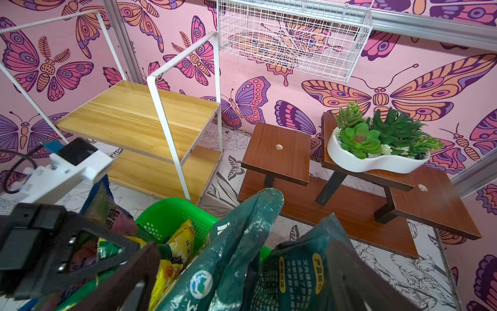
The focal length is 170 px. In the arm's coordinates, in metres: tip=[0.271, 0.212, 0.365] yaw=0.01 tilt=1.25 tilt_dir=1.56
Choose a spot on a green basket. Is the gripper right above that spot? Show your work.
Green basket: at (161, 219)
Spot straight below the gripper: (238, 284)
Offset right in the image ≈ -0.170 m
Offset up in the image ≈ 0.144 m
Image right, in the arm's axes = (cos(yaw), sin(yaw)) = (cos(0.01), sin(0.01)) = (1.000, 0.010)
Image up, in the arm's axes = (-sin(yaw), cos(yaw)) = (-0.010, 1.000)
Move = offset right × image right + offset up × image up = -0.170 × (1.000, 0.010) + 0.144 × (-0.010, 1.000) = (-0.171, 0.142) m
New position = tip + move = (0.271, 0.212) + (-0.171, 0.142) = (0.100, 0.354) m
Distance to move = √((-0.171)² + 0.142²) = 0.222 m
Lined up (within 0.02 m)? 0.222 ≥ 0.02, so no
